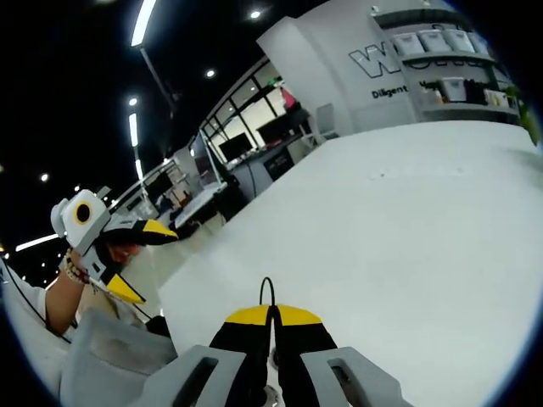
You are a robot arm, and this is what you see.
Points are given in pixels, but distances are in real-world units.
**Question:** Between the spot at (174, 343) and the spot at (355, 273), how far is it?
**Answer:** approx. 35.4cm

**Question:** Is the spot at (373, 299) in front of the spot at (381, 200), as seen from the camera?
**Answer:** yes

**Question:** What's the camera's distance to the spot at (187, 235)?
**Answer:** approx. 349.1cm

**Question:** Am I right that the spot at (226, 115) is closer to the camera than the spot at (355, 273), or not?
**Answer:** no

